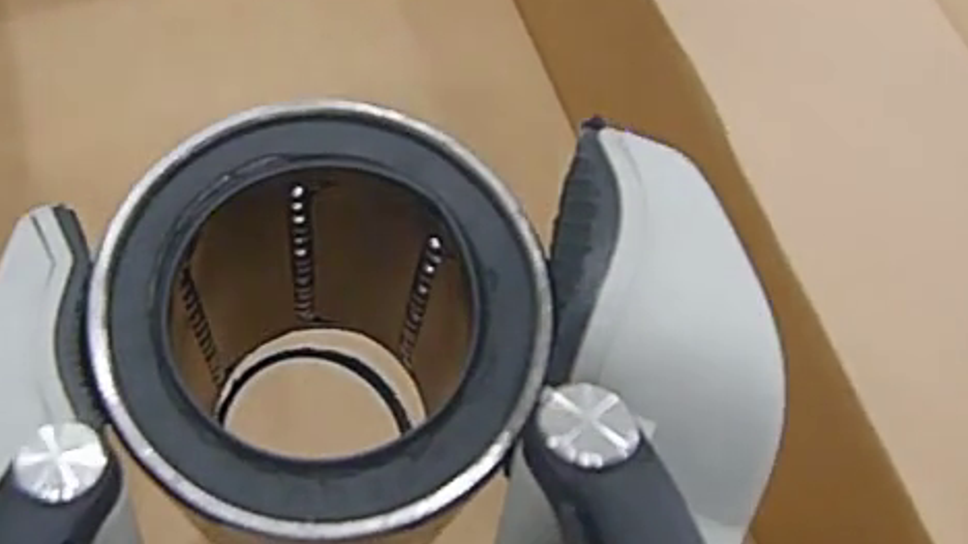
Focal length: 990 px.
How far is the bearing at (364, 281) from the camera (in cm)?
10.9
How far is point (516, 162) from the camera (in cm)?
33.9
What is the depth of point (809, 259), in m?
0.26
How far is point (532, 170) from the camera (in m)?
0.34
